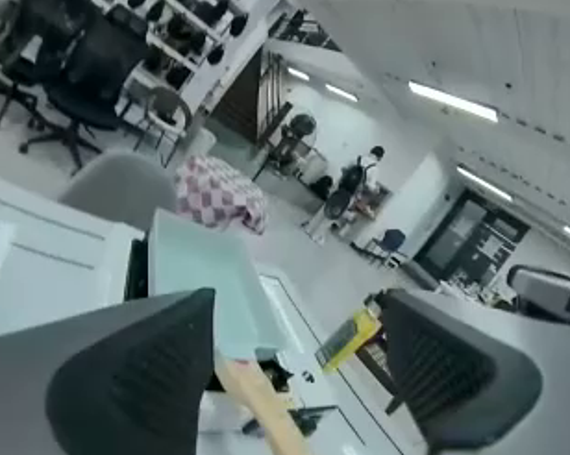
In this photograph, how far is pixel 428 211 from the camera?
4.832 meters

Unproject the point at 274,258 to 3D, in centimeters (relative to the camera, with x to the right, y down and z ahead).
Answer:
(-10.8, 32.6, 301.3)

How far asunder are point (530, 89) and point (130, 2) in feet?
13.212

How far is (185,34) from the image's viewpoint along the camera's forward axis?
236.2 centimetres

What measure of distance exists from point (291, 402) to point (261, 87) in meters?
6.696

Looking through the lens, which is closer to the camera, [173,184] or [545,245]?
[173,184]

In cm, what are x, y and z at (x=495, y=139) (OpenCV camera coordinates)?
(308.1, -114.8, 332.4)

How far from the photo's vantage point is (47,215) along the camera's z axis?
1.299 feet

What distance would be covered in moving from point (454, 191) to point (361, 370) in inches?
160.00

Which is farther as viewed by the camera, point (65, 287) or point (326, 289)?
point (326, 289)

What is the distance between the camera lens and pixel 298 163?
5352 mm

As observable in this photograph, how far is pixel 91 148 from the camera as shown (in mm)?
1905

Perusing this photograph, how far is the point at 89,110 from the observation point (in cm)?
155.1

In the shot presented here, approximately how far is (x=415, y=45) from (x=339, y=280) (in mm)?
3135

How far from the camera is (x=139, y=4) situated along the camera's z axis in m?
1.949

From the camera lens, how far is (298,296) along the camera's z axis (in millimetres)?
768

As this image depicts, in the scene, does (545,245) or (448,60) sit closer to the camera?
(448,60)
